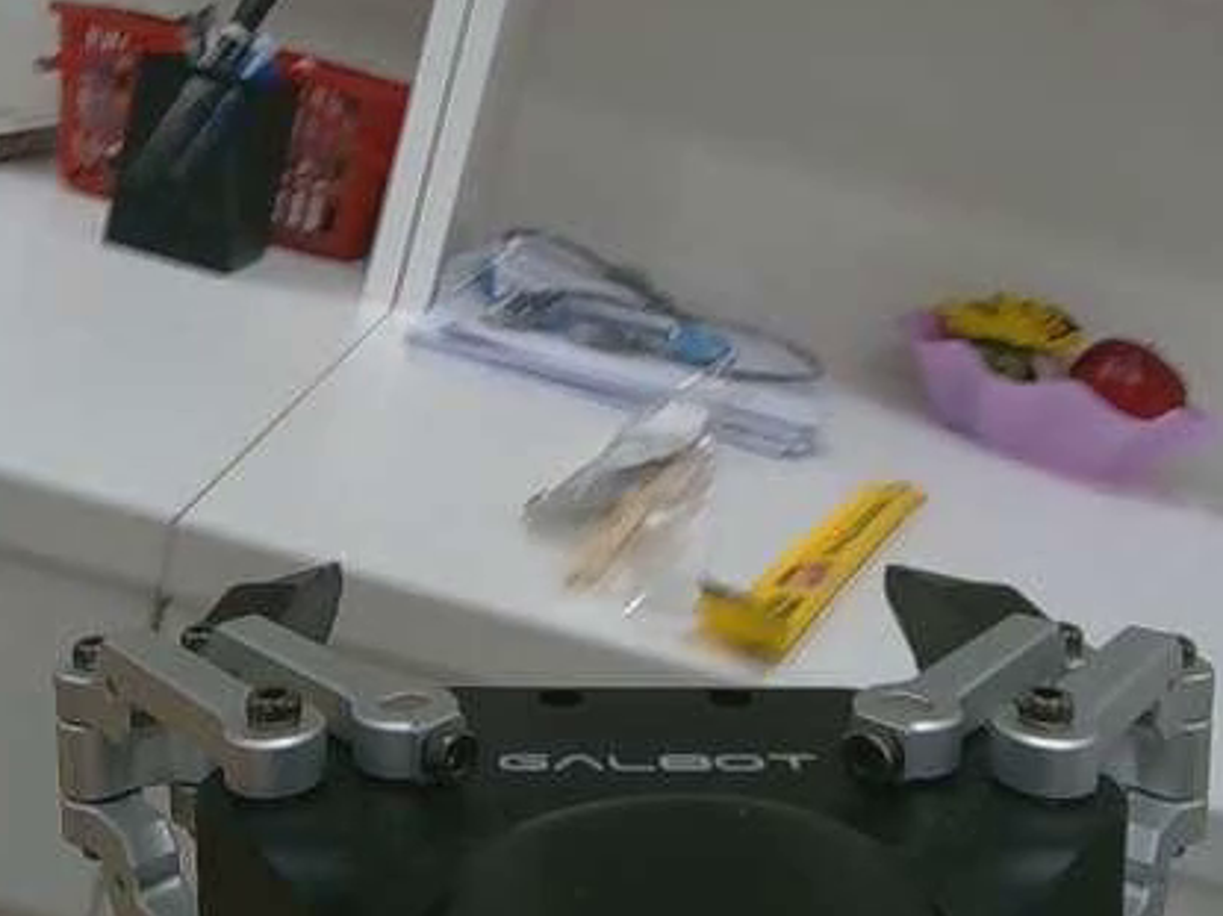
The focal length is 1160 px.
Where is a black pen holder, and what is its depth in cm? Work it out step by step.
Position in the image: (204, 145)
Endpoints: (179, 261), (220, 81)
Apparent size = sqrt((220 - 179)**2 + (261 - 81)**2) = 185 px
Actual size ~ 10.2 cm
Distance = focal length * actual size / apparent size = 1160 * 10.2 / 185 = 64.0 cm
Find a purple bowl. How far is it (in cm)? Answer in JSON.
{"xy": [1056, 425], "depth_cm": 67.8}
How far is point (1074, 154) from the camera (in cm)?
84.0
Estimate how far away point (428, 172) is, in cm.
64.2
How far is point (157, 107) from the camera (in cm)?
63.2
